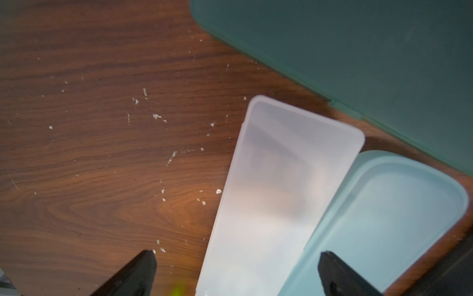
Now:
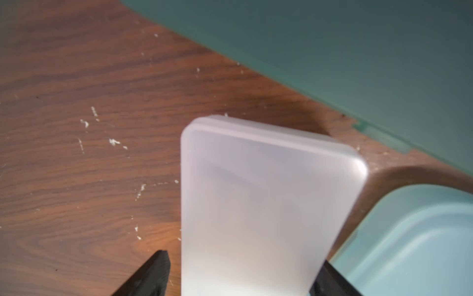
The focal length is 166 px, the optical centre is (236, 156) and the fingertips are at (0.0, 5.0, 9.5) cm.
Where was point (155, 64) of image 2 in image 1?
[197, 60]
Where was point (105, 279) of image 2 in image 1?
[125, 242]
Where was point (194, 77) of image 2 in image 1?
[224, 70]
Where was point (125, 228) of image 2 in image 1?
[153, 191]
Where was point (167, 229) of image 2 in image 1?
[189, 190]
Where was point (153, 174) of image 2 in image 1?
[184, 142]
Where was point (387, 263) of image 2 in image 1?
[351, 203]
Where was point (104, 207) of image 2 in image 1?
[138, 172]
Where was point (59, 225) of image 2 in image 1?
[93, 189]
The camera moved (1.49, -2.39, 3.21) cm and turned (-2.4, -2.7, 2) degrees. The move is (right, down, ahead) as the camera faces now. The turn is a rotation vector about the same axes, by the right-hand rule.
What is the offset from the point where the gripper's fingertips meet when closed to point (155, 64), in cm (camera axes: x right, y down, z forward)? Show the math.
Same point in image 1: (197, 60)
Lens distortion: small
Without the rotation = (197, 60) rotated by (2.4, 2.7, -2) degrees = (201, 53)
Shift in x = 201 - 155 = 46 px
Pixels from centre = 201 - 236 = -35 px
Depth = (focal length * move right - pixels from centre * move ahead) / shift = (166 * 1.49 - (-35) * 3.21) / 46 = (247.34 - (-112.35)) / 46 = 359.69 / 46 = 7.8 cm
Right of the camera ~ -3.8 cm
Down from the camera ~ -4.0 cm
From the fingertips = (right, down, depth) - fingertips = (-3.8, -4.0, 7.8) - (0.0, 5.0, 9.5) = (-3.8, -9.0, -1.7) cm
Between the fingers? no
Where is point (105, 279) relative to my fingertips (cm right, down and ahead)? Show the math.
Same point in image 1: (125, 242)
Lens distortion: small
Without the rotation = (125, 242) rotated by (2.4, 2.7, -2) degrees = (141, 235)
Shift in y = 235 - 279 = -44 px
Pixels from centre = 235 - 156 = 79 px
Depth = (focal length * move down - pixels from centre * move ahead) / shift = (166 * (-2.39) - 79 * 3.21) / (-44) = (-396.74 - 253.59) / (-44) = -650.33 / (-44) = 14.8 cm
Right of the camera ~ -11.8 cm
Down from the camera ~ 10.3 cm
From the fingertips = (right, down, depth) - fingertips = (-11.8, 10.3, 14.8) - (0.0, 5.0, 9.5) = (-11.8, 5.3, 5.3) cm
Between the fingers? no
